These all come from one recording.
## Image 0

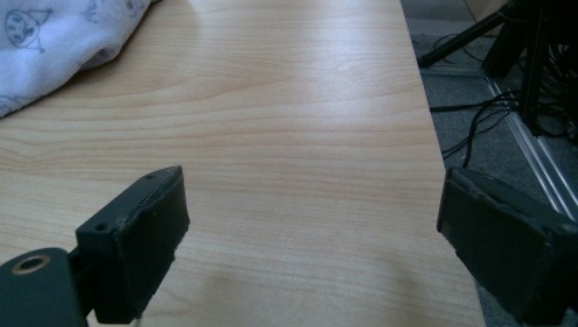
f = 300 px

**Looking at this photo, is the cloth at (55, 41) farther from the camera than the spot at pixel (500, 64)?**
nope

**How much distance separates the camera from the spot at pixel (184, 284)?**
4.4 inches

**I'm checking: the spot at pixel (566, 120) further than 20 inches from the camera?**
yep

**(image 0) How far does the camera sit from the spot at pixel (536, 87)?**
43.3 inches

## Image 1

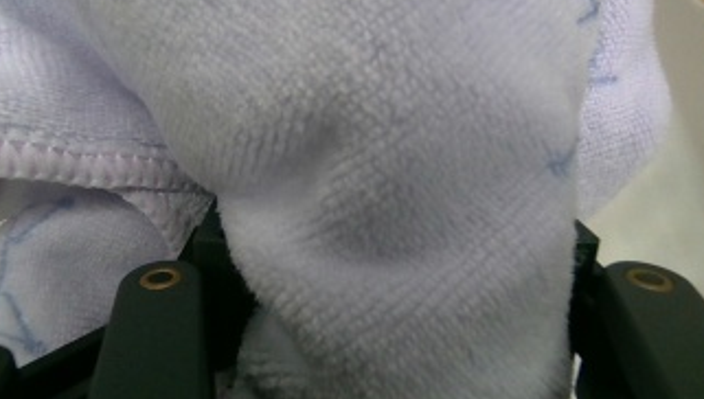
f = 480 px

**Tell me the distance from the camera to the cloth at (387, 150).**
2.5 inches

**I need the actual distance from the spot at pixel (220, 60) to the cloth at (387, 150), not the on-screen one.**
1.0 inches

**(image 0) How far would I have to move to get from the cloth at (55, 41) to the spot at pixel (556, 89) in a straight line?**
62.0 inches

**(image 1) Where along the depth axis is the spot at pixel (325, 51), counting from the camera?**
2.4 inches

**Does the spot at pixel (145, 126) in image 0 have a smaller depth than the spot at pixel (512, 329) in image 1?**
nope

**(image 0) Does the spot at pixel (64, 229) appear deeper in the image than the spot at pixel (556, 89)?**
nope

